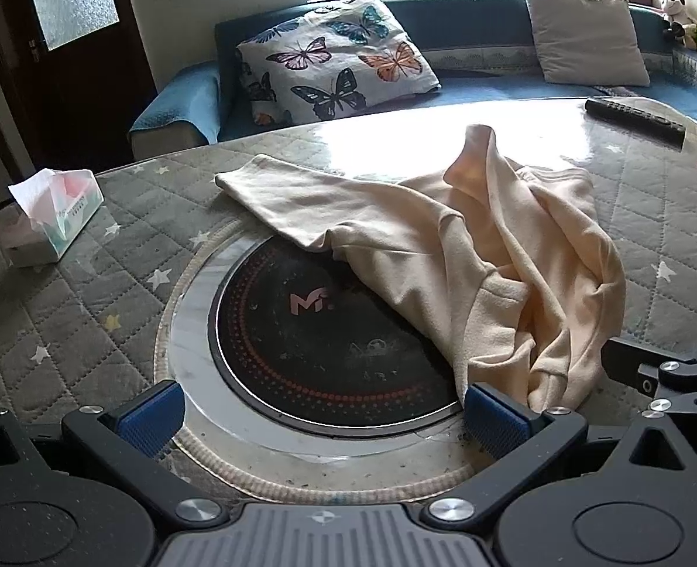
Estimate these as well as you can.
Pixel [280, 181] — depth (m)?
0.456
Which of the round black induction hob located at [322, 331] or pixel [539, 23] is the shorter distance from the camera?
round black induction hob located at [322, 331]
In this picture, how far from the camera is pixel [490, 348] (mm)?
243
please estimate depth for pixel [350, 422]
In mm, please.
251
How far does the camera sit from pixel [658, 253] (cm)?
31.4
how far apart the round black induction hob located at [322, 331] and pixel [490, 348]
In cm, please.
12.0
